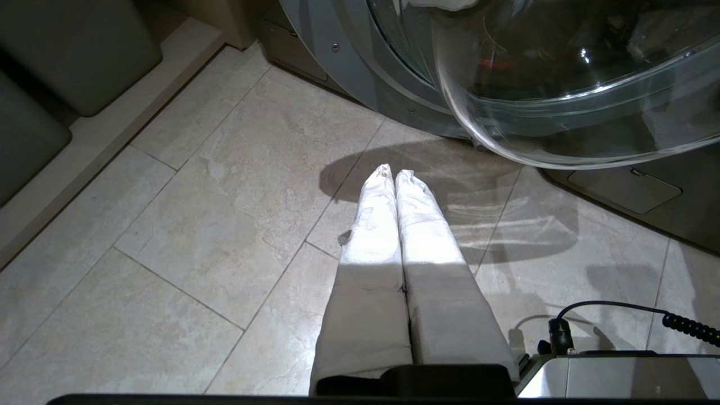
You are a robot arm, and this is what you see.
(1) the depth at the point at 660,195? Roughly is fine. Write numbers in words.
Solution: seventy-one centimetres
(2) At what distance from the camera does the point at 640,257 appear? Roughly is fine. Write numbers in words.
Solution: seventy-nine centimetres
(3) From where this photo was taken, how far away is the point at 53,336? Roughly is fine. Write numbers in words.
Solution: seventy-four centimetres
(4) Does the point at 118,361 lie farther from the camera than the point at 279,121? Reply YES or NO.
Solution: NO
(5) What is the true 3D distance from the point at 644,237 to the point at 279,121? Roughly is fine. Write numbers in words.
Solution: ninety centimetres
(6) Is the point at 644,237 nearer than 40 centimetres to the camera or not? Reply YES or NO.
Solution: NO
